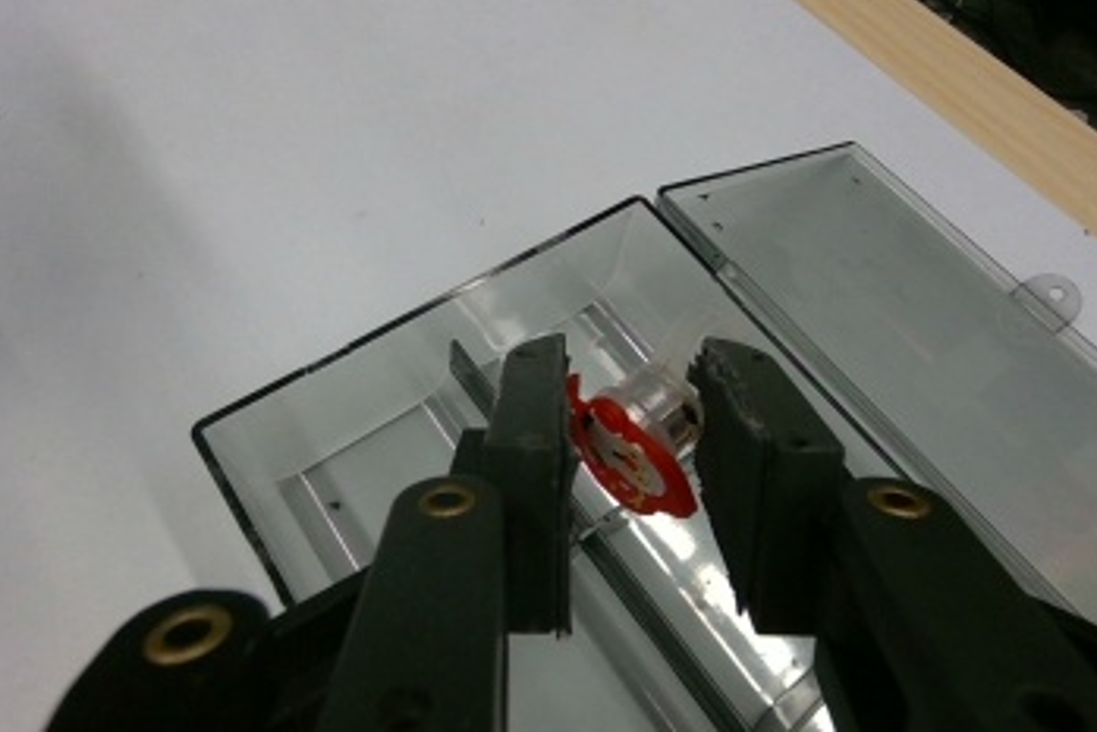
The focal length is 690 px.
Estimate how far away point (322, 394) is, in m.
0.157
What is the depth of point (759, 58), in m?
0.293
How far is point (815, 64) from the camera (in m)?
0.296
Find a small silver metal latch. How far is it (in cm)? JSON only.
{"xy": [1048, 293], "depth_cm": 24.8}
